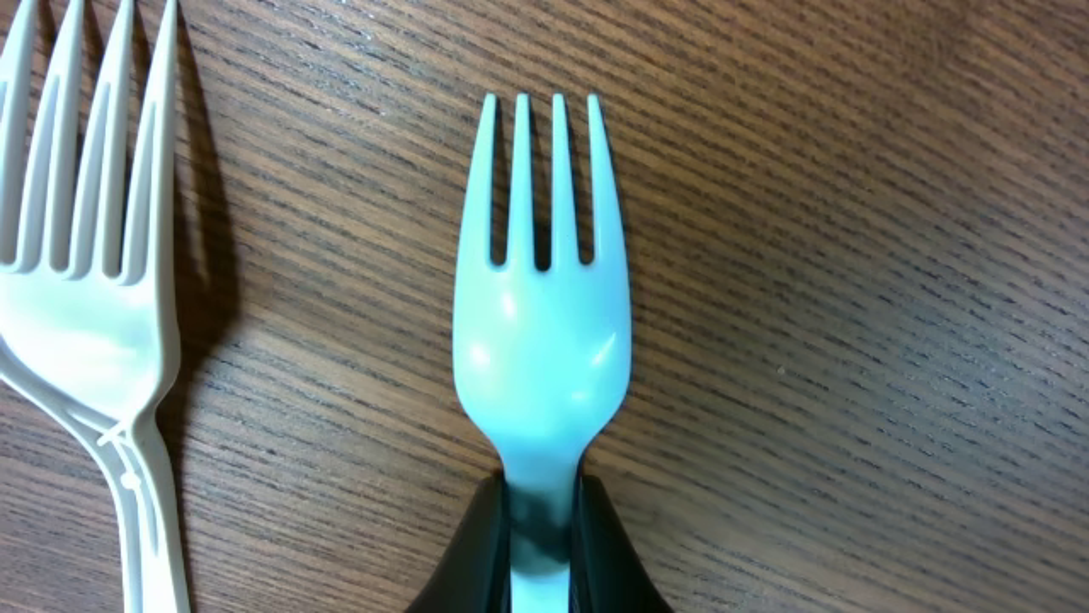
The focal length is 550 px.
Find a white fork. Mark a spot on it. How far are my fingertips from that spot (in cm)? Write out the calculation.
Where the fingertips would meet: at (539, 503), depth ≈ 9.5 cm
White fork: at (541, 320), depth ≈ 7.8 cm
Forward = object depth - fingertip depth = 7.8 - 9.5 = -1.7 cm
Right of the fingertips ≈ 0.1 cm
Down from the fingertips ≈ -3.2 cm
Distance = √(forward² + right² + down²) = √((-1.7)² + 0.1² + (-3.2)²) = 3.6 cm
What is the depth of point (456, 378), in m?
0.08
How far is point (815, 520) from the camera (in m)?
0.10
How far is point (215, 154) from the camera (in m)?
0.08
